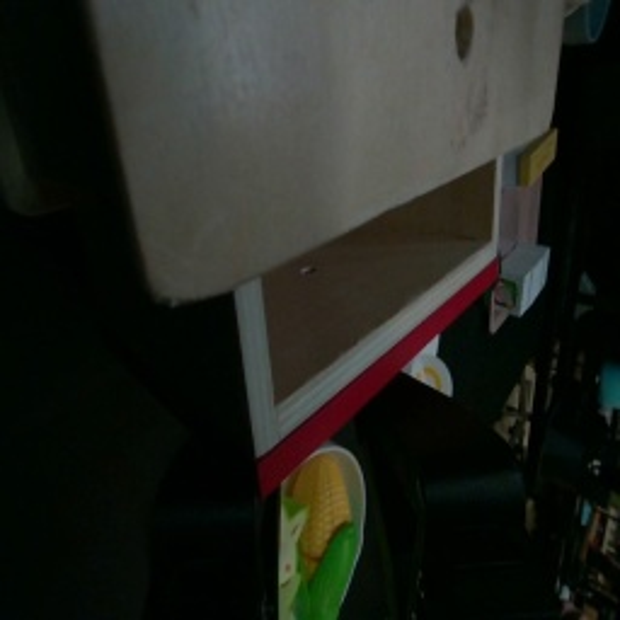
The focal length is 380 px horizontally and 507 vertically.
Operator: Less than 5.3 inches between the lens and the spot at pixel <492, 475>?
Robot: Yep
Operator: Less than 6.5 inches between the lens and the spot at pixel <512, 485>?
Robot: Yep
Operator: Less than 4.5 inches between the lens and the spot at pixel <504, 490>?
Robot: Yep
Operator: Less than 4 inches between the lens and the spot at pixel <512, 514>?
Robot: Yep
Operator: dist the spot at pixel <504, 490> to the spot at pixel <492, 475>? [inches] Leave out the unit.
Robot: 0.1
